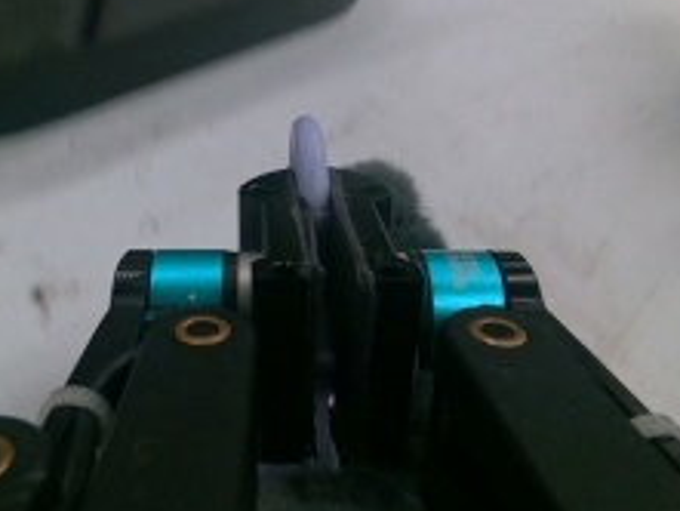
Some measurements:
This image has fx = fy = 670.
the spot at pixel (x=441, y=432) depth from viewpoint = 8.1 cm
the spot at pixel (x=663, y=87) or the spot at pixel (x=303, y=284) farther away = The spot at pixel (x=663, y=87)
distance from the spot at pixel (x=266, y=90) to the spot at pixel (x=595, y=383) = 20.6 cm
